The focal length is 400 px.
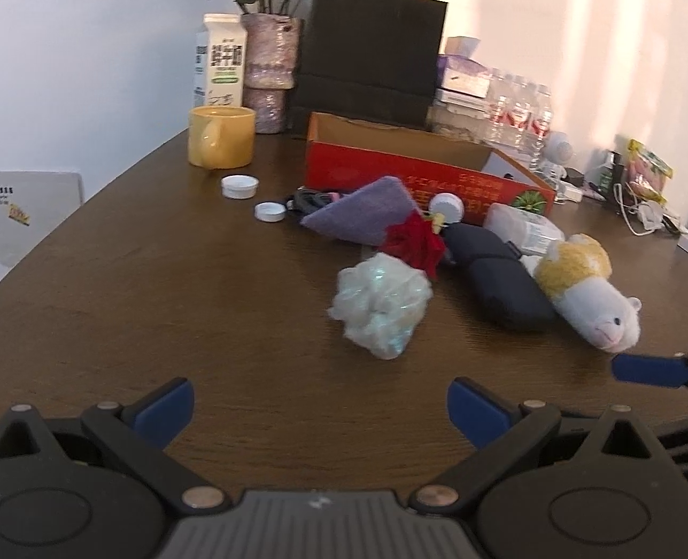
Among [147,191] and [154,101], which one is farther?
[154,101]

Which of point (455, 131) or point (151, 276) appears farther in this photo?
point (455, 131)

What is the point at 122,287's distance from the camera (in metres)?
0.272

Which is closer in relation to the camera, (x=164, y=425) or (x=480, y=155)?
(x=164, y=425)

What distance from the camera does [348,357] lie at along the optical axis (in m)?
0.256

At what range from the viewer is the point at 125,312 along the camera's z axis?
250mm

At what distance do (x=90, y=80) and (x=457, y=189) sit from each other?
885 millimetres

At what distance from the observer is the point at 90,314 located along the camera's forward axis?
0.788 ft

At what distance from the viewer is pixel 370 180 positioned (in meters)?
0.457

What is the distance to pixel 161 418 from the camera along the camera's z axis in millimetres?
101

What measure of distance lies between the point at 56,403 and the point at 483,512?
22.3 cm

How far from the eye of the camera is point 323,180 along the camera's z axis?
455mm

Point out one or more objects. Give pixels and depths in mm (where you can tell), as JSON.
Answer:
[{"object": "dark brown wooden table", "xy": [110, 269], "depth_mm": 288}, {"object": "purple felt triangle", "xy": [362, 211], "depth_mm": 336}, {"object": "red fabric flower", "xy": [415, 244], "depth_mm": 311}, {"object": "yellow ceramic mug", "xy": [219, 136], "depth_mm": 492}, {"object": "open red cardboard box", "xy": [404, 178]}]

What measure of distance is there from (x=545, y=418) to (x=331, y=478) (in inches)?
5.00

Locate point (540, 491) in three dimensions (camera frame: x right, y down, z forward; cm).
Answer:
(3.5, 3.7, 5.6)

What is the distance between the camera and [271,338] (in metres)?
0.259

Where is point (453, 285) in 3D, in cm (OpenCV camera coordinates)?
(10.0, 0.5, 35.6)

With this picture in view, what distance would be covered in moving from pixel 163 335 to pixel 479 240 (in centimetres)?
28.9
